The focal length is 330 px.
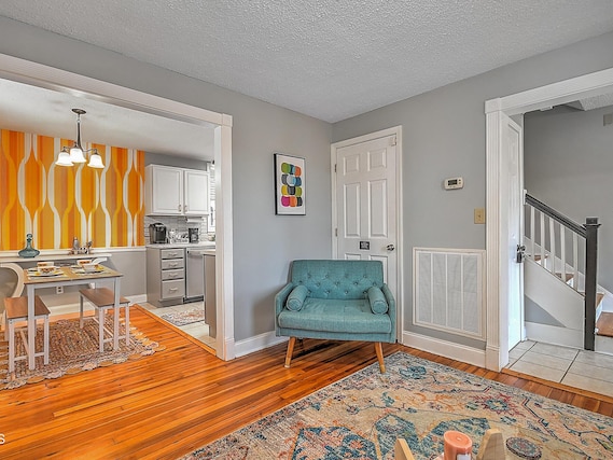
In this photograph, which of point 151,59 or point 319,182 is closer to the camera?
point 151,59

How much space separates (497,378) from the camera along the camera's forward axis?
2576 mm

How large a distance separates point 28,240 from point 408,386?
4714 millimetres

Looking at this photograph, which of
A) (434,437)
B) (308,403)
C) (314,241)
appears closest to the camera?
(434,437)

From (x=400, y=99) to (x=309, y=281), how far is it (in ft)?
6.52

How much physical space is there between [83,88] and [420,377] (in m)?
3.14

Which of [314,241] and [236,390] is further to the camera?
[314,241]

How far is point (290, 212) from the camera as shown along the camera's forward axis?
346 cm

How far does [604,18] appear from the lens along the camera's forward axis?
2.09 m

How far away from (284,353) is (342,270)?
949 millimetres

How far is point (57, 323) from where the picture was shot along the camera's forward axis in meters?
3.88

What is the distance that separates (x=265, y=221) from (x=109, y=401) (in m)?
1.89

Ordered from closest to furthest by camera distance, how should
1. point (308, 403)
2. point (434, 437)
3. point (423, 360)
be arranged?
point (434, 437), point (308, 403), point (423, 360)

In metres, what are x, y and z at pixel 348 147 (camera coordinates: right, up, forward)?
(0.47, 0.93, 3.77)

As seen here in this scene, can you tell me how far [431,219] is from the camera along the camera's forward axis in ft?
10.2

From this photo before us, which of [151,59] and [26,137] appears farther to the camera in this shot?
[26,137]

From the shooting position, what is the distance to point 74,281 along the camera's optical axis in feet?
9.60

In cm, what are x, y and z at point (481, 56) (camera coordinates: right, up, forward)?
(128, 128, 251)

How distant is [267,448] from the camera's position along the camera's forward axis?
1.72 m

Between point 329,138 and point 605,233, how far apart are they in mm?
3344

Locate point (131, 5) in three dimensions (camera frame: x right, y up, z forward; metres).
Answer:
(-0.98, 1.26, 1.83)

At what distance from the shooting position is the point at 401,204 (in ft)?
10.9

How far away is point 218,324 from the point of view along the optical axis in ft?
9.67
